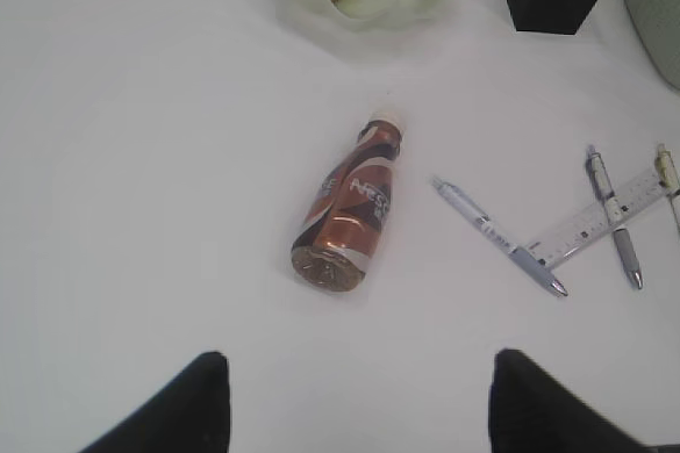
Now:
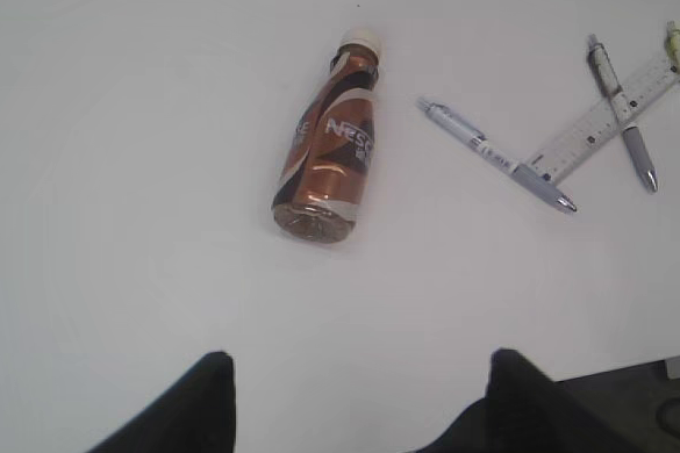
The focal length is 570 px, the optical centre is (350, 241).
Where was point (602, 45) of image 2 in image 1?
[599, 155]
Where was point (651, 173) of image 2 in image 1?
[637, 272]
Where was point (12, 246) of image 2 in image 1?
[42, 254]
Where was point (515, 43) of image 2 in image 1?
[522, 142]
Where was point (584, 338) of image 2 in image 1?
hidden
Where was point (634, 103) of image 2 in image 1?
[625, 208]
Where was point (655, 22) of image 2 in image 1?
[647, 142]
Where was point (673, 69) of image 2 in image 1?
[661, 183]
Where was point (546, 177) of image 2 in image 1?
[542, 262]
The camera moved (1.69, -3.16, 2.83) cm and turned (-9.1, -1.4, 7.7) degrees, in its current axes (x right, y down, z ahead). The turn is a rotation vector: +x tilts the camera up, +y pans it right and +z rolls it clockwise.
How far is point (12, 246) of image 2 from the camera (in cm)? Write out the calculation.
Same point in image 1: (42, 254)
Lens distortion: small
Without the rotation = (42, 254) rotated by (9.1, 1.4, -7.7) degrees = (57, 204)
Shift in x = 57 - 12 = 45 px
Pixels from centre = 57 - 350 = -293 px
Depth = (focal length * move right - pixels from centre * move ahead) / shift = (570 * 1.69 - (-293) * 2.83) / 45 = (963.3 - (-829.19)) / 45 = 1792.49 / 45 = 39.8 cm
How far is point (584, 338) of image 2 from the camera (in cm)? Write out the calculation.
Same point in image 1: hidden, so can't triangulate
Estimated depth: about 41.3 cm
